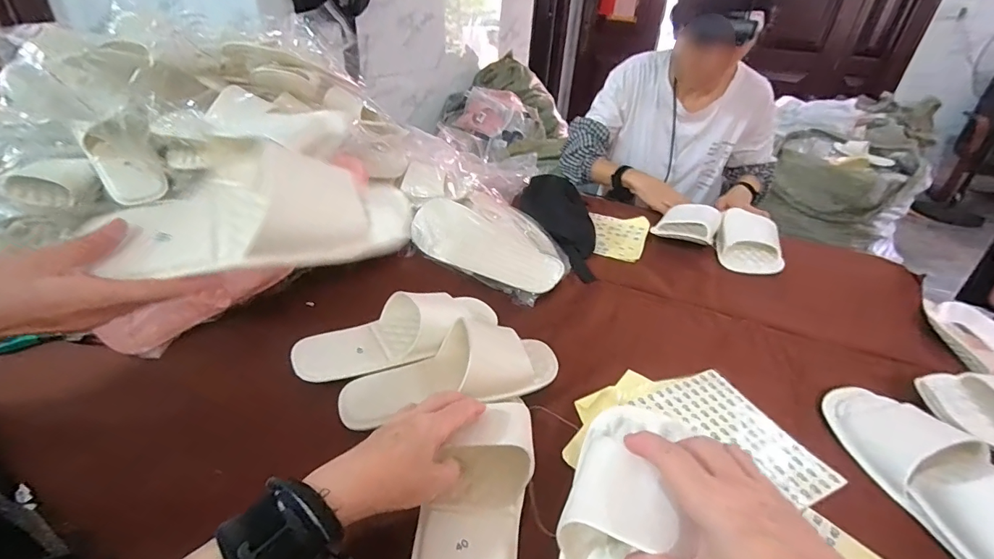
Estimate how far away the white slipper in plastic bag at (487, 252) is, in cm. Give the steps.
Edges: (413, 216), (561, 280)
Physical size ~ 25.9 cm
Size in pixels = sqrt((561 - 413)**2 + (280 - 216)**2) = 161 px
Focal length ~ 440 px
Distance from the camera = focal length * physical size / size in pixels = 440 * 25.9 / 161 = 70.8 cm
